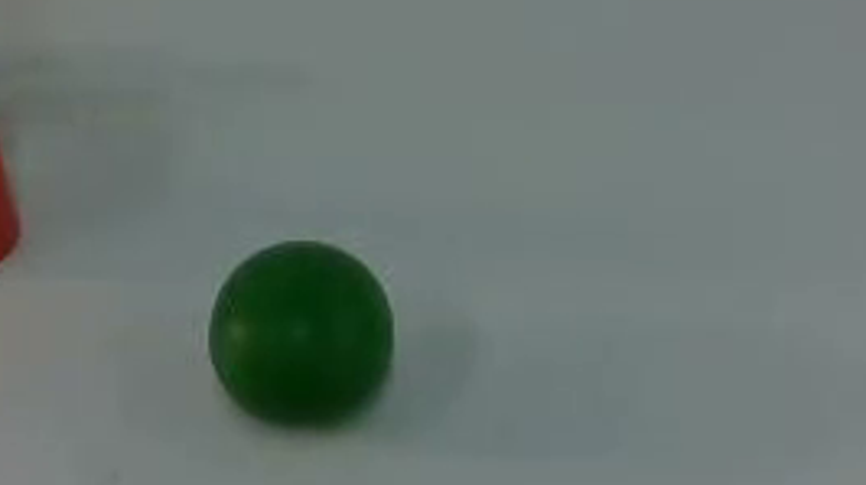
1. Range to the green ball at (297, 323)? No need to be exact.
about 45 centimeters
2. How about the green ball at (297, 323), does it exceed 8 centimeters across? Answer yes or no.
no
